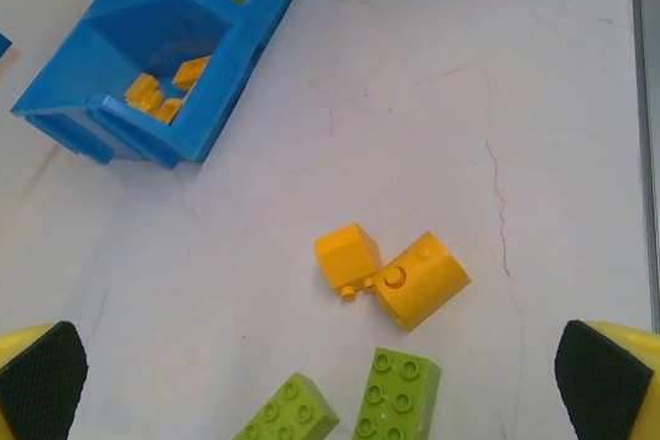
From the camera's view, a person staring at the straight green brick located at column 393, row 409 hears 'look at the tilted green brick located at column 280, row 424'. Which way do they turn, right or left?
Left.

To swap the tilted green brick located at column 280, row 424 and the straight green brick located at column 393, row 409, which way should someone at the camera slide the tilted green brick located at column 280, row 424, left or right?
Right.

